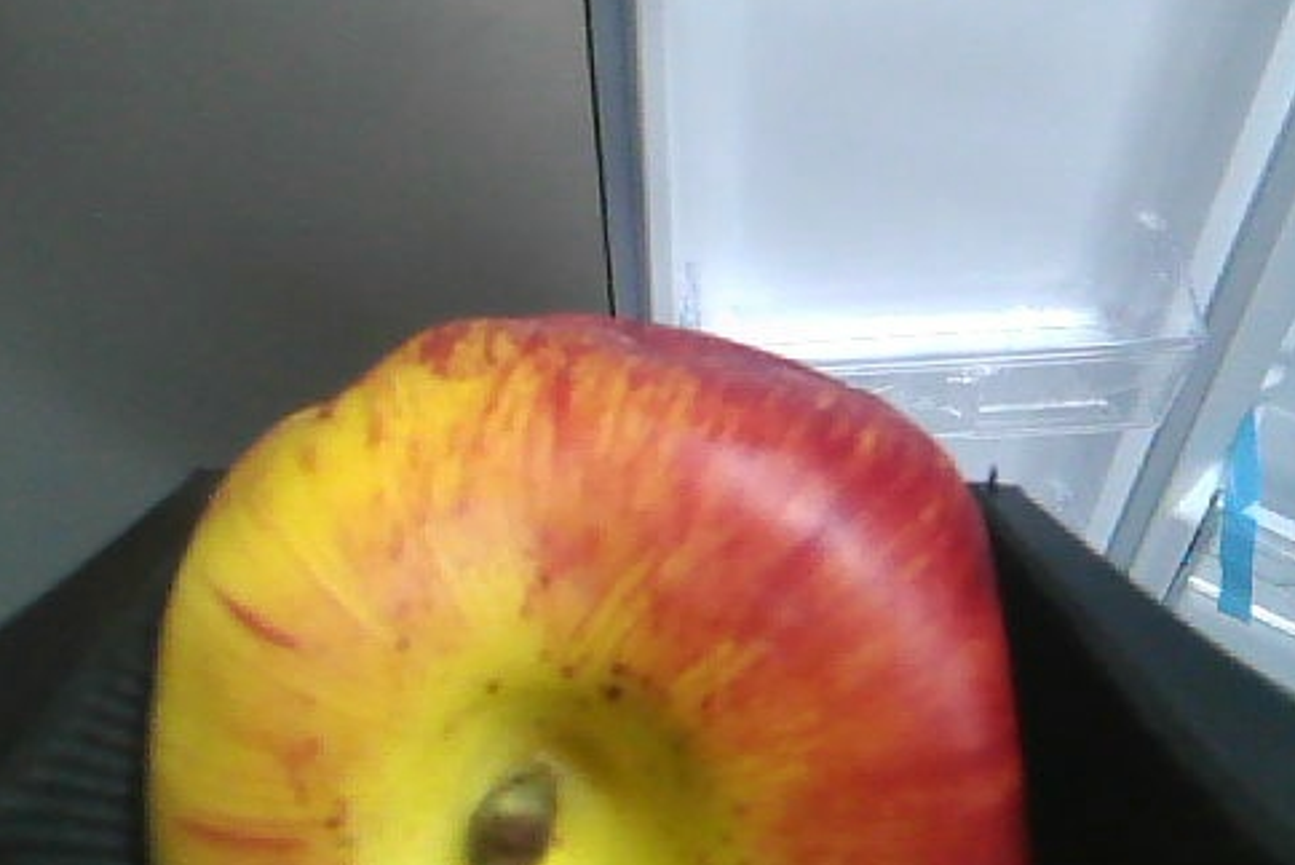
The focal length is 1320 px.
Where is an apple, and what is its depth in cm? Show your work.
Location: (595, 619)
Edge pixels: (164, 621), (1002, 621)
Span in pixels = 1002 - 164 = 838 px
True span ≈ 5.9 cm
Distance from the camera = focal length * true span / span in pixels = 1320 * 5.9 / 838 = 9.3 cm
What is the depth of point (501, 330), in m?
0.11
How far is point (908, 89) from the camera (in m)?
0.69
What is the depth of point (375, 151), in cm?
202.7
